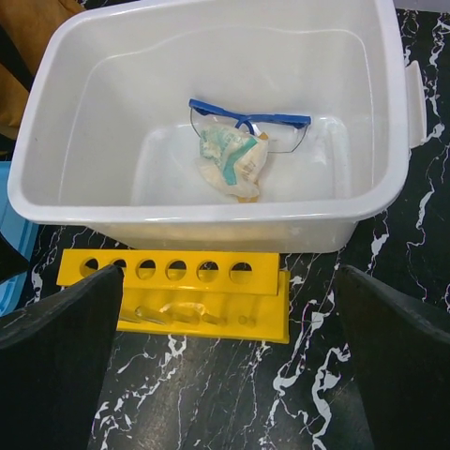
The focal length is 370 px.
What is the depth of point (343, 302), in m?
0.139
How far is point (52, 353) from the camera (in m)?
0.091
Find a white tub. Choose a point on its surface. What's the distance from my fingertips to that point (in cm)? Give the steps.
Where the fingertips would meet: at (229, 277), depth ≈ 14.9 cm
White tub: at (106, 154), depth ≈ 43.8 cm
Ahead = object depth - fingertip depth = 43.8 - 14.9 = 28.9 cm
Right of the fingertips ≈ -15.1 cm
Down from the fingertips ≈ -10.9 cm
Straight-line distance = sqrt(ahead^2 + right^2 + down^2) = sqrt(28.9^2 + (-15.1)^2 + (-10.9)^2) = 34.4 cm
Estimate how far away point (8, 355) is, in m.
0.073
